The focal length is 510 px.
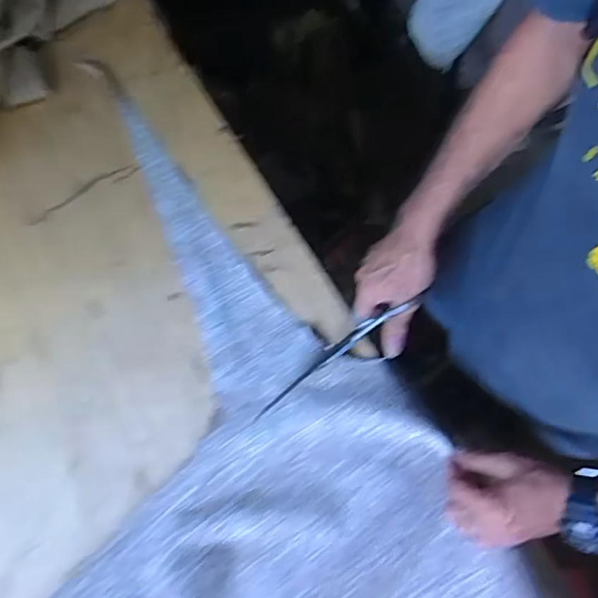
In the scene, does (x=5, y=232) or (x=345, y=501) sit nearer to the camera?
(x=345, y=501)

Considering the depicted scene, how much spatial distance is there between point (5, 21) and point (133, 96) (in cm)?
17.3

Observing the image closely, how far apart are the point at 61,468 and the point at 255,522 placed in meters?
0.23

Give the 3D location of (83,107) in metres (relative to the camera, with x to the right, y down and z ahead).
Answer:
(-0.289, -0.258, 0.671)

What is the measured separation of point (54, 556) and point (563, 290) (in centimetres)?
57.7

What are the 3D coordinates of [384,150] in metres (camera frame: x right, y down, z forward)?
(0.275, -0.476, 1.603)

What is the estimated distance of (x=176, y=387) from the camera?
1.986ft

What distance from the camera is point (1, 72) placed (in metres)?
0.66

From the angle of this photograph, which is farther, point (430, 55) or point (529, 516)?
point (430, 55)

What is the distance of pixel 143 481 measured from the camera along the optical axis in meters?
0.58

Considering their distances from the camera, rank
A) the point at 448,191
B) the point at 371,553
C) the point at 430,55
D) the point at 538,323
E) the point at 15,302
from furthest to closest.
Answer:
the point at 430,55 → the point at 15,302 → the point at 371,553 → the point at 448,191 → the point at 538,323

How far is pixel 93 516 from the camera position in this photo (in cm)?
57.2

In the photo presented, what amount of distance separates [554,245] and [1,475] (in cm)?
62.0

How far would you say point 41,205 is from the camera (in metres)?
0.65

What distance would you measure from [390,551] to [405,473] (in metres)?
0.08

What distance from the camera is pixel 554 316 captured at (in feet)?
1.23

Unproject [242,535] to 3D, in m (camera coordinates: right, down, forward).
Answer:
(-0.062, 0.261, 0.569)

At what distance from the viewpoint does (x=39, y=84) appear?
66.9 centimetres

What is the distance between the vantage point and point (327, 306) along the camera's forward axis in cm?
62.2

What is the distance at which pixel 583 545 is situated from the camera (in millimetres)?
481

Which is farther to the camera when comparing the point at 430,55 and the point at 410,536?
the point at 430,55

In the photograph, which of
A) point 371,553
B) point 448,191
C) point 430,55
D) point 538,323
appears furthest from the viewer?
point 430,55

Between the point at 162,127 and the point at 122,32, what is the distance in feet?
0.53
